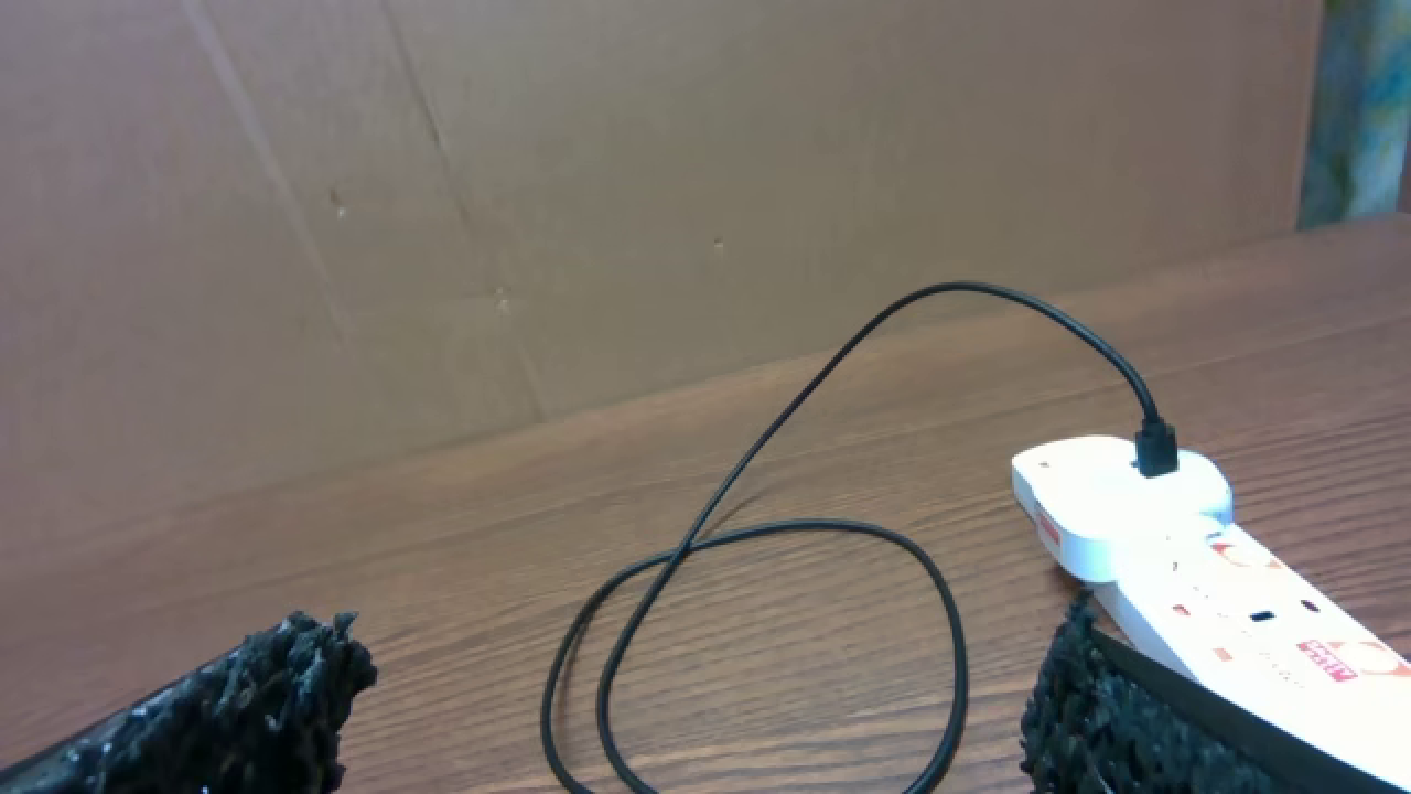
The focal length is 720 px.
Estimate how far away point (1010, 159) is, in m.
0.570
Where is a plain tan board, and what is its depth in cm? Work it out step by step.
Location: (741, 164)
Opposite edges: (468, 207), (1295, 207)
Span in pixels = 1295 - 468 = 827 px
True span: about 68.1 cm
Distance = focal length * true span / span in pixels = 720 * 68.1 / 827 = 59.3 cm
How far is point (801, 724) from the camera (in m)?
0.300
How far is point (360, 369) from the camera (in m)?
0.640
